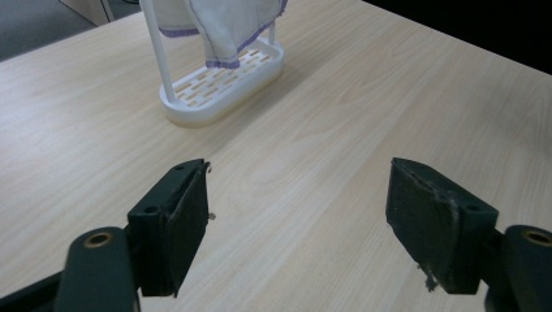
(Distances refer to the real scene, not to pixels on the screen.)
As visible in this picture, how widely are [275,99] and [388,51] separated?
207 mm

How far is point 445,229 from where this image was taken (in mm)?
70

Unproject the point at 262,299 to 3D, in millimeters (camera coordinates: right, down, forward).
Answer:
(-10, 103, 202)

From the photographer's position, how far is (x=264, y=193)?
10.07 inches

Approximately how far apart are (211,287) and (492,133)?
1.136 feet

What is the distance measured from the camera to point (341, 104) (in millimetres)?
339

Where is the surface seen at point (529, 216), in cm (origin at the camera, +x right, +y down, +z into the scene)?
(23.7, 5.6, 26.2)

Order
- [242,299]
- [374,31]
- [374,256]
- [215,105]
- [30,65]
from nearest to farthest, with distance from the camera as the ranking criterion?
[242,299]
[374,256]
[215,105]
[30,65]
[374,31]

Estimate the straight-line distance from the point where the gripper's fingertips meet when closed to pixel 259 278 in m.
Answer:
0.13

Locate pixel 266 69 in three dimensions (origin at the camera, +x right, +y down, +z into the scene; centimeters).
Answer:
(-1.1, -10.1, 33.0)

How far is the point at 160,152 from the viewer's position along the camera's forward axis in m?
0.27

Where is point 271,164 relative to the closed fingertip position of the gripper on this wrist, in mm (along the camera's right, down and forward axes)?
(-14, 1, 163)

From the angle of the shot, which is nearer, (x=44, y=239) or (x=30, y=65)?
(x=44, y=239)

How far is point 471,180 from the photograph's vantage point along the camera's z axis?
0.928ft

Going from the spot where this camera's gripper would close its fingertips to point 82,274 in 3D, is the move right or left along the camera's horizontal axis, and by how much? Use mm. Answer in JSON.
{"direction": "left", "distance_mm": 46}

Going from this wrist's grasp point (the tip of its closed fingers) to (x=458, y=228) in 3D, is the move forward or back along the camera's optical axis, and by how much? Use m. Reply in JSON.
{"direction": "back", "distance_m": 0.047}

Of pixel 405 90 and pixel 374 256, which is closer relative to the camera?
pixel 374 256

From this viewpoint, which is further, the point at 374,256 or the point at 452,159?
the point at 452,159

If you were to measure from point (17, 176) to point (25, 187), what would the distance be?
0.055 ft

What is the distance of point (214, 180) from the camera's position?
0.26 metres

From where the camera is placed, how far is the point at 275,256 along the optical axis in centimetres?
22.1

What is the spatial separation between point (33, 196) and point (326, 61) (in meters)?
0.35

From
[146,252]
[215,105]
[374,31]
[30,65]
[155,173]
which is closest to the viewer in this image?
[146,252]

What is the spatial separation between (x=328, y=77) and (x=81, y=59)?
0.32 meters

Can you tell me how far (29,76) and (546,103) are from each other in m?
0.64

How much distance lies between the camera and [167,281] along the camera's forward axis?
67 mm

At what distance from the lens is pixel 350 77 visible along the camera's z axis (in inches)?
14.65
